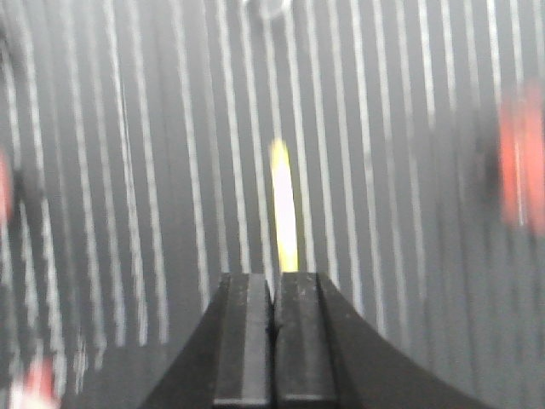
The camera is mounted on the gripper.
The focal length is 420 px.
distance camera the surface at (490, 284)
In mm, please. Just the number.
310
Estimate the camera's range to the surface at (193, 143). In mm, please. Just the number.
310
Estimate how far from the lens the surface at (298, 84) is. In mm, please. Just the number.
312
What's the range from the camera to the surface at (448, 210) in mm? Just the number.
311
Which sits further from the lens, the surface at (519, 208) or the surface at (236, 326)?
surface at (519, 208)
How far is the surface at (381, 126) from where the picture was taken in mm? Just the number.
312
